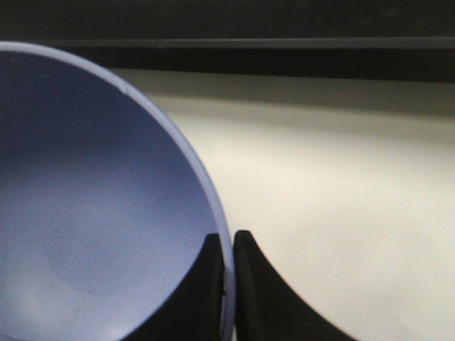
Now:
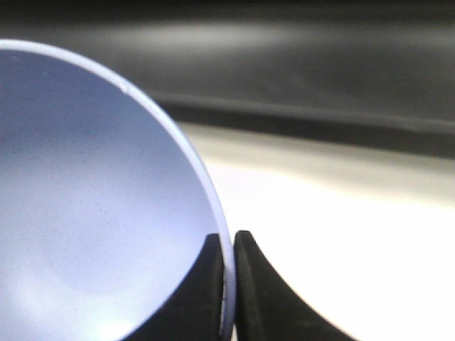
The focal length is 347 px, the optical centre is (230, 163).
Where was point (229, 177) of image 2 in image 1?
[294, 160]
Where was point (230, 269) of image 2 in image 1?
moved
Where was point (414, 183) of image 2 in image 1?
out of view
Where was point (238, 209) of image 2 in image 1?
[304, 195]
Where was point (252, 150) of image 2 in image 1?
[322, 129]
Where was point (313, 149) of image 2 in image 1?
[397, 124]
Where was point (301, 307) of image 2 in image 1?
on the gripper
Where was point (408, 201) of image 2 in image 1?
out of view
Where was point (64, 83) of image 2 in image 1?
moved
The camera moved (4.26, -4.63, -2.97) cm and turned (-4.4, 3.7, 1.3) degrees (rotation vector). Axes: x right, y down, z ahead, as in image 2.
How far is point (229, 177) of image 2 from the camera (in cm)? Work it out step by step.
In image 1: (294, 160)
Lens distortion: small
With the camera's turn undone = (294, 160) rotated by (4.4, -3.7, -1.3) degrees = (271, 132)
Parallax in y = 132 - 177 = -45 px
Pixels from centre = 132 - 163 = -31 px
Depth = (focal length · move down - pixels from centre · move ahead) / parallax = (347 · (-4.63) - (-31) · (-2.97)) / (-45) = (-1606.61 - 92.07) / (-45) = -1698.68 / (-45) = 37.7 cm
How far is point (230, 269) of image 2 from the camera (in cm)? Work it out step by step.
In image 1: it moved, so can't triangulate
Depth ≈ 9.8 cm
